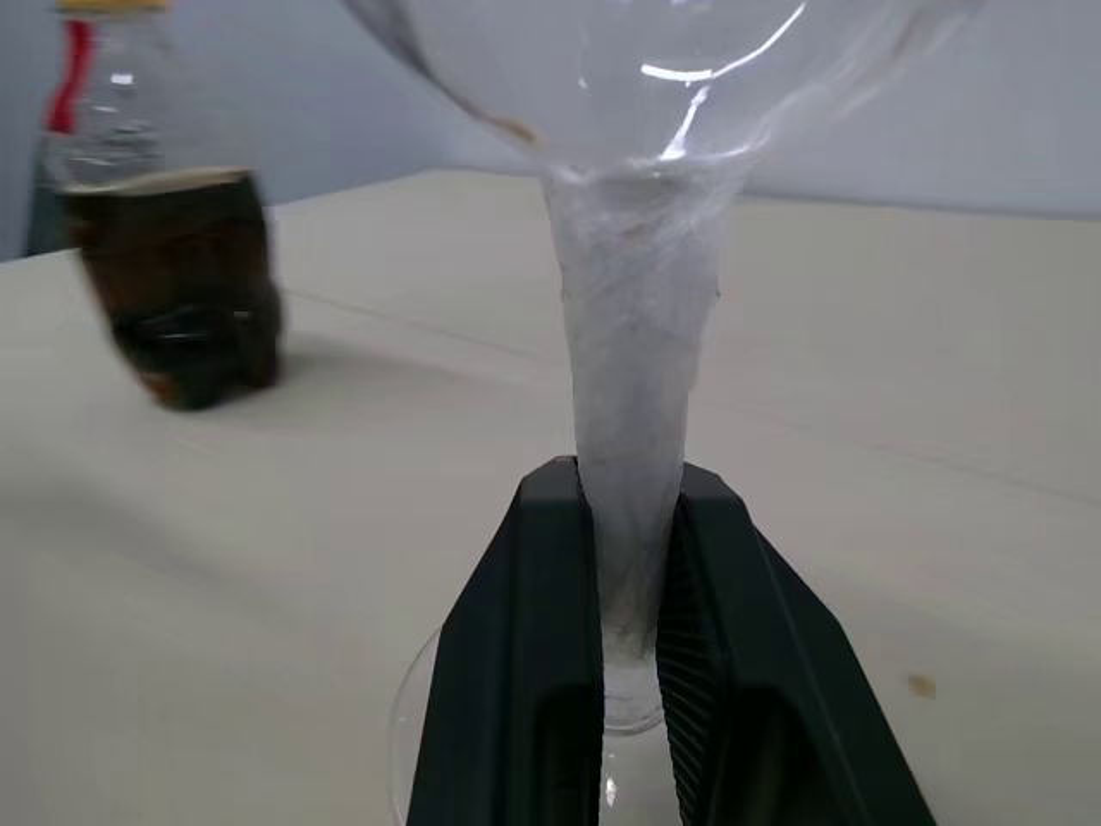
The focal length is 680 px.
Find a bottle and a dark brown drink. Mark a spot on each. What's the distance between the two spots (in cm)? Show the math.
Bottle: pixel (155, 181), depth ≈ 25.5 cm
Dark brown drink: pixel (174, 248), depth ≈ 26.4 cm
Offset across the image ≈ 2.3 cm
Depth offset = 26.4 - 25.5 = 0.9 cm
Total distance = √(offset across the image² + depth offset²) = √(2.3² + 0.9²) = 2.5 cm
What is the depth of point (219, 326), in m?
0.285
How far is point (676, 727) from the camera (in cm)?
7.4
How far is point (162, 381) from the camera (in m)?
0.284
